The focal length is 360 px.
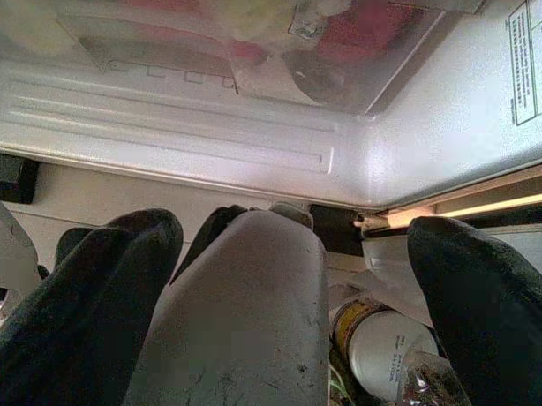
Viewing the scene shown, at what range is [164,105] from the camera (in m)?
0.453

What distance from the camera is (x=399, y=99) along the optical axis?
1.386ft

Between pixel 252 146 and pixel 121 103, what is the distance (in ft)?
0.580

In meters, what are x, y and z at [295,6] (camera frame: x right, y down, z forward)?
(0.021, -0.173, 0.311)

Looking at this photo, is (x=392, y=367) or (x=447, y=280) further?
(x=392, y=367)

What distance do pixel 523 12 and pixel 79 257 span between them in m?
0.269

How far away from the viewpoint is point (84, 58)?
44.8 cm

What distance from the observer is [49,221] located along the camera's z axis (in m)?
0.561

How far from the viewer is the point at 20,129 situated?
18.22 inches

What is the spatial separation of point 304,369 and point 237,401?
0.065 feet

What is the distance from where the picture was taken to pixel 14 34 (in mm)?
432

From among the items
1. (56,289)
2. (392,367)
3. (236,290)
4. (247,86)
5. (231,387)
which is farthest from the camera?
(247,86)

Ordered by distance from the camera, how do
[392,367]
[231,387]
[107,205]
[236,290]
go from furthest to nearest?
1. [107,205]
2. [392,367]
3. [236,290]
4. [231,387]

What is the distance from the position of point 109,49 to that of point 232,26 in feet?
0.581

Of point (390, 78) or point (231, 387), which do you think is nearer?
point (231, 387)

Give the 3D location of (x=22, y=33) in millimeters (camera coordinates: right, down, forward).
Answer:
(-298, -204, 429)

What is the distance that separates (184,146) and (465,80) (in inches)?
12.40

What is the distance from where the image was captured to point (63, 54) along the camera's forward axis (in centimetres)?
44.6

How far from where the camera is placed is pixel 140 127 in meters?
0.454

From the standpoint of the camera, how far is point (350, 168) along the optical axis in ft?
1.466

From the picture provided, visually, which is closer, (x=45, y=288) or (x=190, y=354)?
(x=45, y=288)

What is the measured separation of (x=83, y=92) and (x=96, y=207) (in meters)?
0.179

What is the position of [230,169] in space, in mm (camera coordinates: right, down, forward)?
(-51, -43, 454)
